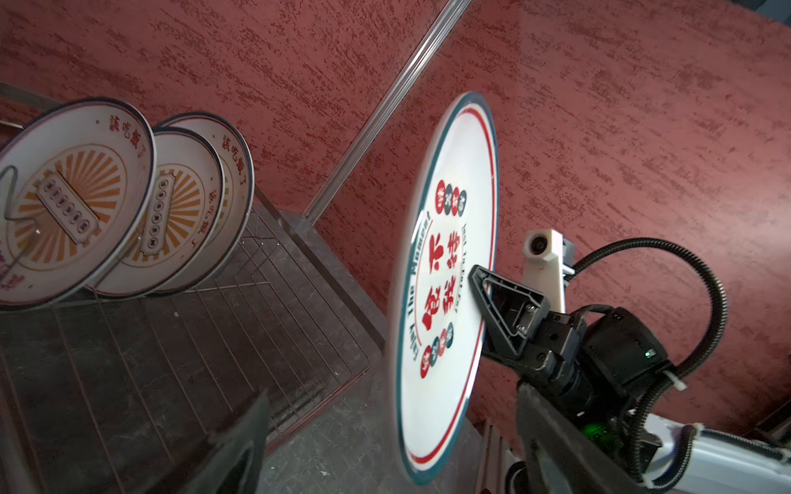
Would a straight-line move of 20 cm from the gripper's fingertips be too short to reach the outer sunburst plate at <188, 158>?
Yes.

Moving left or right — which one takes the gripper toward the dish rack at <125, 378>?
Left.

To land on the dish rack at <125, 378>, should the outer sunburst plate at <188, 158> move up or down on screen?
Down.

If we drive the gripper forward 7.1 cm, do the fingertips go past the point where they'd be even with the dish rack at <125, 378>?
No.

